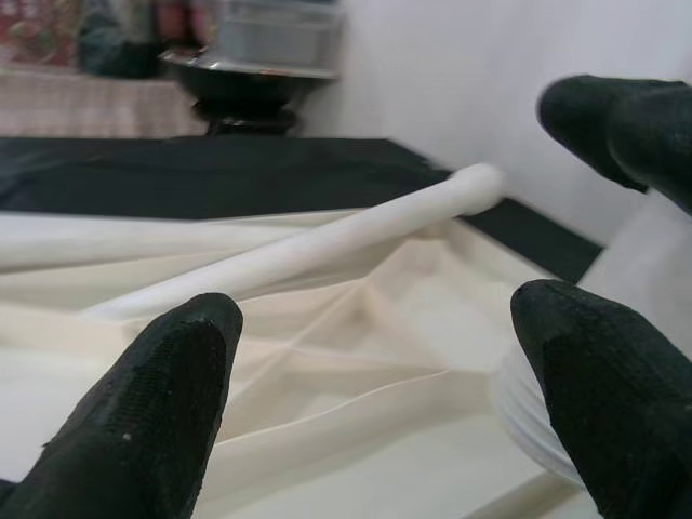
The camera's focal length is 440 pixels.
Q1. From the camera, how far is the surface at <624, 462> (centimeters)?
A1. About 6.5 cm from the camera.

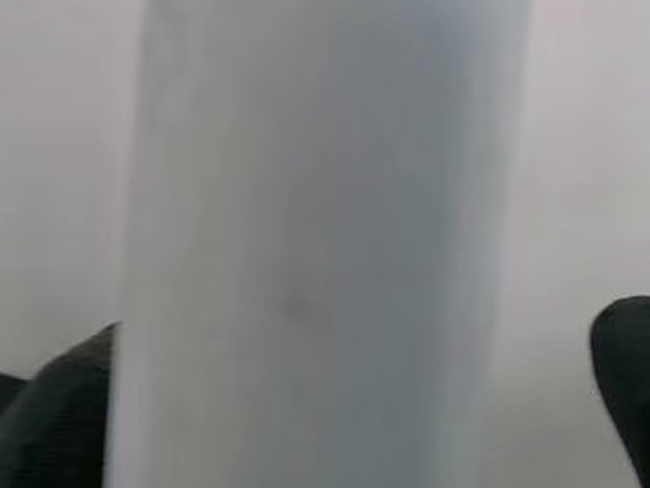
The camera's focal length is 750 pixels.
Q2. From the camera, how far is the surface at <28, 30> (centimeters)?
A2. About 80.9 cm from the camera.

